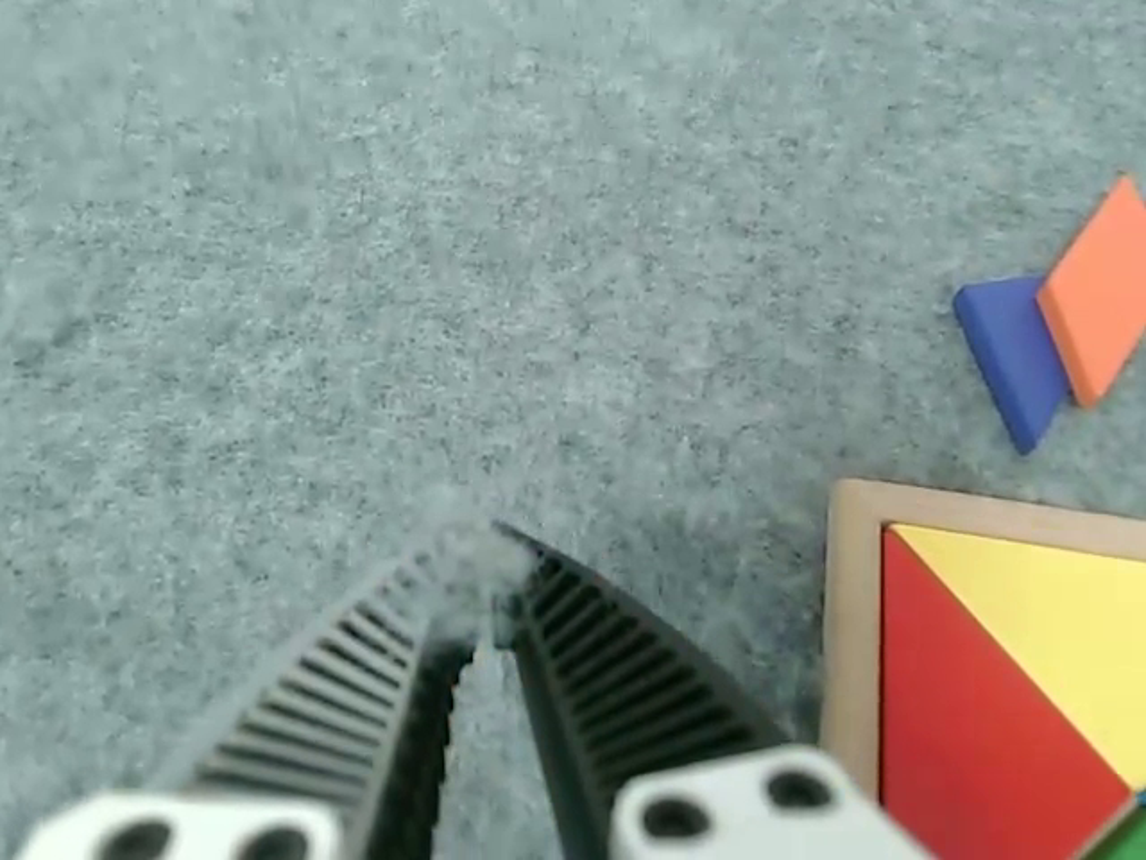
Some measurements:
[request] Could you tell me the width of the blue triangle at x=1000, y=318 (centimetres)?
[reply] 1.8 centimetres, roughly.
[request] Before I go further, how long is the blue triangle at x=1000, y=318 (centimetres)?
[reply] About 4.3 centimetres, I think.
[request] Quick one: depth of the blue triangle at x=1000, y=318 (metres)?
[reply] 0.203 metres, roughly.
